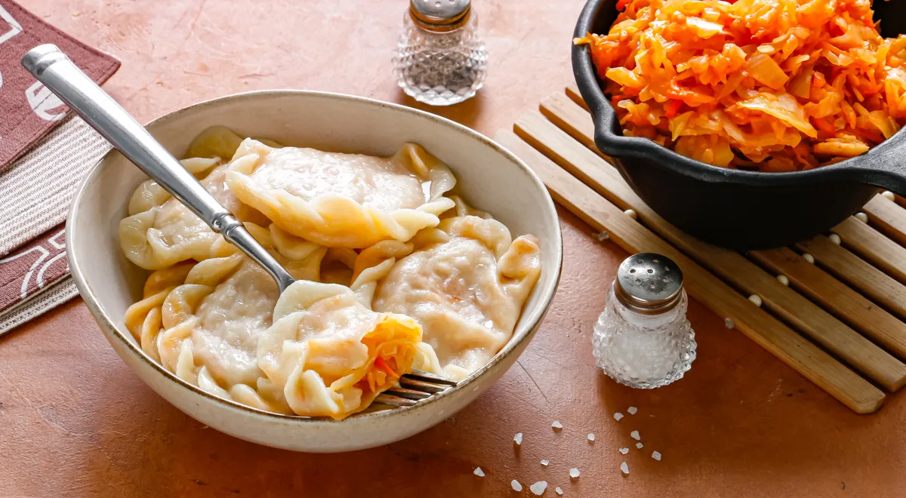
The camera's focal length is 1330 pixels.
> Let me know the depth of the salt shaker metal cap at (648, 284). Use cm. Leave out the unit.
52.1
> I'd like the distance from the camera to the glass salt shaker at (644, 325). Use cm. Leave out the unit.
53.6
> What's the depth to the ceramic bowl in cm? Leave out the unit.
58.5
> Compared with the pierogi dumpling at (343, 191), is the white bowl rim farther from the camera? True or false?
False
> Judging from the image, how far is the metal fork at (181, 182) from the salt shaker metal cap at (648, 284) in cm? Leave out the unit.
18.8
